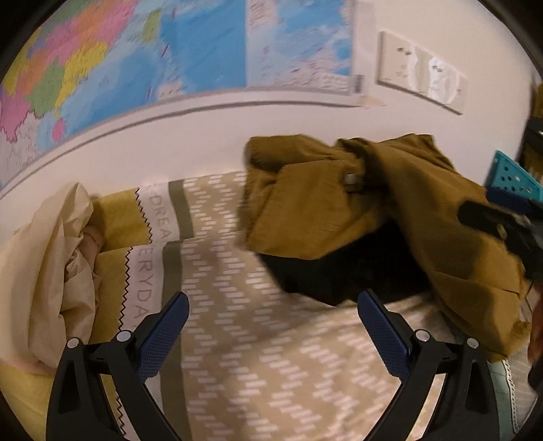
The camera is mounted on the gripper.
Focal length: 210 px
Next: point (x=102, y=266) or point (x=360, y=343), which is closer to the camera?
point (x=360, y=343)

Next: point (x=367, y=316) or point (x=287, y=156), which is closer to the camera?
point (x=367, y=316)

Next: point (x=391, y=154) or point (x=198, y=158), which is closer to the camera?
point (x=391, y=154)

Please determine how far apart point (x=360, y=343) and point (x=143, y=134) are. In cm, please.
about 33.6 cm

